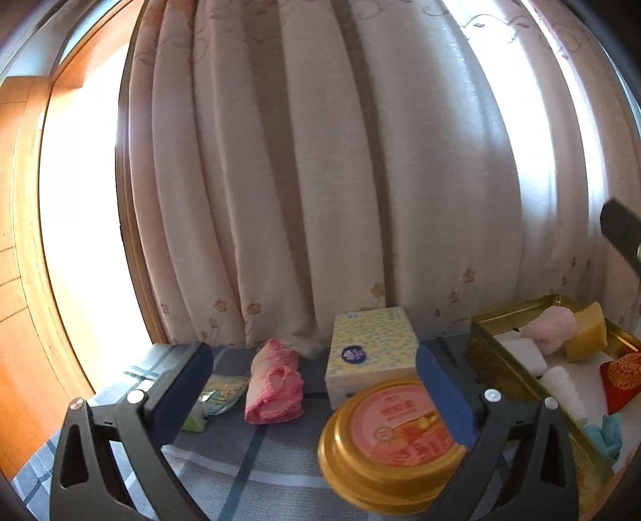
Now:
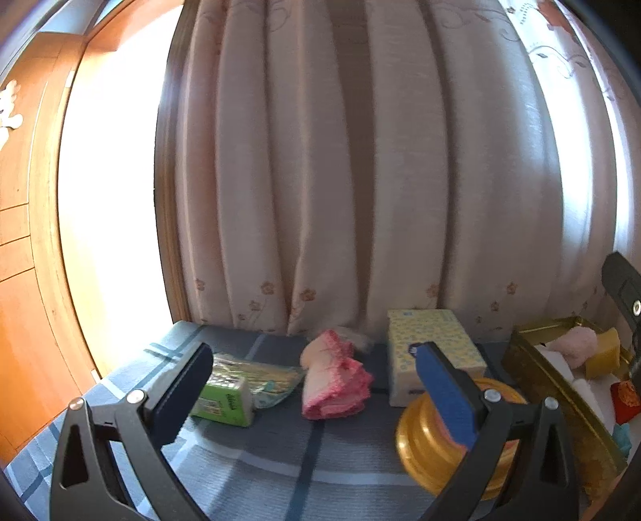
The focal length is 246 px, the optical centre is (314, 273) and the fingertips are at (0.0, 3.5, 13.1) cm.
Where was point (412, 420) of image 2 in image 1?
[332, 424]
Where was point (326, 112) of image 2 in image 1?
[242, 134]
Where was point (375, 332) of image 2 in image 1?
[326, 338]
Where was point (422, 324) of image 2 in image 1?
[364, 325]
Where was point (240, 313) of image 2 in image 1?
[202, 331]
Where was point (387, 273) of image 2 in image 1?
[326, 278]
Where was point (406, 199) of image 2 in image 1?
[332, 203]
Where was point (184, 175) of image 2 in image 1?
[136, 210]
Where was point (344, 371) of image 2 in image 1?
[277, 378]
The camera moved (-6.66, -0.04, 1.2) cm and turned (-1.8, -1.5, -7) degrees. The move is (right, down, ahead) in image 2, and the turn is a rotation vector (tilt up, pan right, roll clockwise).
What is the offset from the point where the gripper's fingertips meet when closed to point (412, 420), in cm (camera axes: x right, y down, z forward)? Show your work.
In image 1: (332, 424)
Lens distortion: too large to triangulate
Depth by eye ≈ 14.2 cm
Right of the camera ≈ 7.0 cm
Down from the camera ≈ 10.4 cm
From the fingertips = (right, down, depth) - fingertips = (7.0, 10.4, 14.2) - (0.0, 3.5, 13.1) = (7.0, 6.9, 1.1) cm
Between the fingers? no
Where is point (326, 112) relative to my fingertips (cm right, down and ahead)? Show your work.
In image 1: (242, 134)
Lens distortion: too large to triangulate
Depth by eye ≈ 22.0 cm
Right of the camera ≈ 1.3 cm
Down from the camera ≈ -17.1 cm
From the fingertips = (right, down, depth) - fingertips = (1.3, -17.1, 22.0) - (0.0, 3.5, 13.1) = (1.3, -20.6, 8.9) cm
Between the fingers? no
